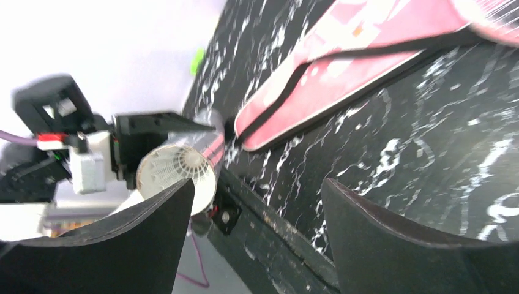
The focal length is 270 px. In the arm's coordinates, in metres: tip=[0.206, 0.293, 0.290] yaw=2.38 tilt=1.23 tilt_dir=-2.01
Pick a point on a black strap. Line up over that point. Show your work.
Black strap: at (464, 38)
Where the gripper would land: (397, 201)
Gap right in the picture ≈ 0.100 m
Gap up in the picture ≈ 0.189 m
Picture right, in the arm's axes = (cos(yaw), sin(yaw)) = (cos(2.38), sin(2.38)) = (-0.724, 0.690)
Picture up, in the arm's axes = (-sin(yaw), cos(yaw)) = (-0.690, -0.724)
Move = gap right × picture right + gap up × picture up = 0.100 × (-0.724, 0.690) + 0.189 × (-0.690, -0.724) = (-0.203, -0.068) m
Target = tip + move = (0.206, 0.293) + (-0.203, -0.068) = (0.003, 0.225) m
Distance to move = √((-0.203)² + (-0.068)²) = 0.214 m
Already lined up (within 0.02 m)? 0.214 ≥ 0.02, so no
